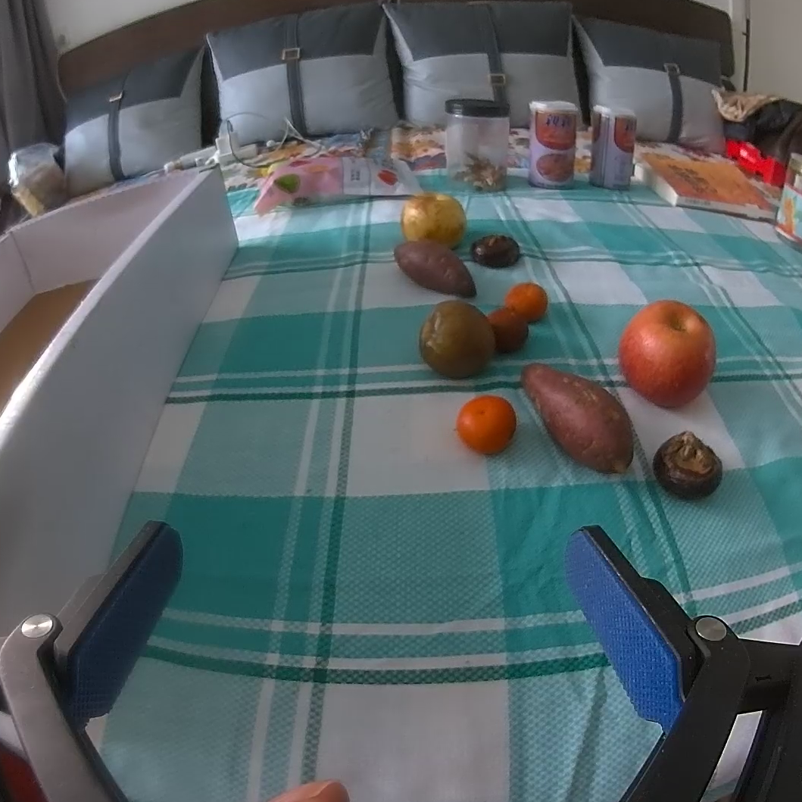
Suppose the orange seen at (488, 416) got nudged directly away from the red apple. Would it move to the left or right in the image?
left

In OpenGL-style texture coordinates with v = 0 at the bottom of the image, which has the greater v, the yellow fruit seen at (429, 215) or the red apple?
the yellow fruit

If a scanner bar swept this photo starting at its right side, which would it pass over sooner, the red apple or the yellow fruit seen at (429, 215)?
the red apple

Is the claim 'the yellow fruit seen at (429, 215) is nearer the camera than the orange seen at (488, 416)' false?
yes

After applying np.flipud to the image, which would appear higher, the red apple or the yellow fruit seen at (429, 215)?
the red apple

Hooking the white-walled box seen at (109, 297) and towing it leftward across the picture would take it which way, toward the centre or away from the centre?
away from the centre

